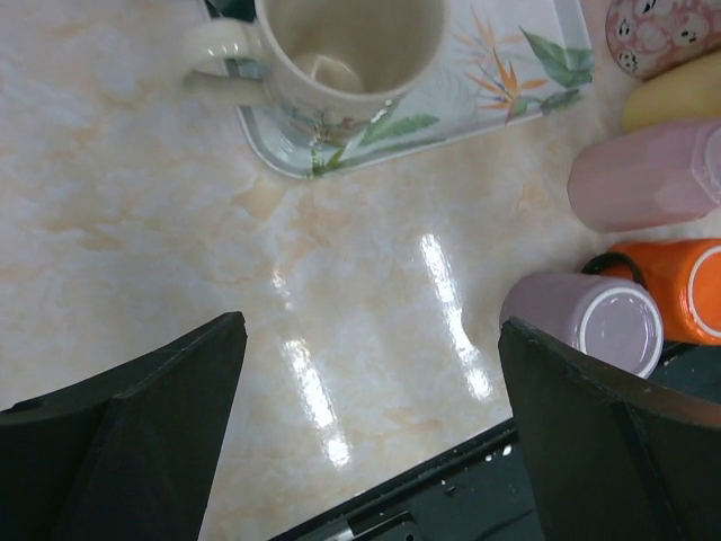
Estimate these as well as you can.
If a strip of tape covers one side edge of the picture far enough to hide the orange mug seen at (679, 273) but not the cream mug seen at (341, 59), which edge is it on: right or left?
right

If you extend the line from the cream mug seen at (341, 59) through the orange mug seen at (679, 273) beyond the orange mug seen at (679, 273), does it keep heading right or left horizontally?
right

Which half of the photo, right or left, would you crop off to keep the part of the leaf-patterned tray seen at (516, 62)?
left

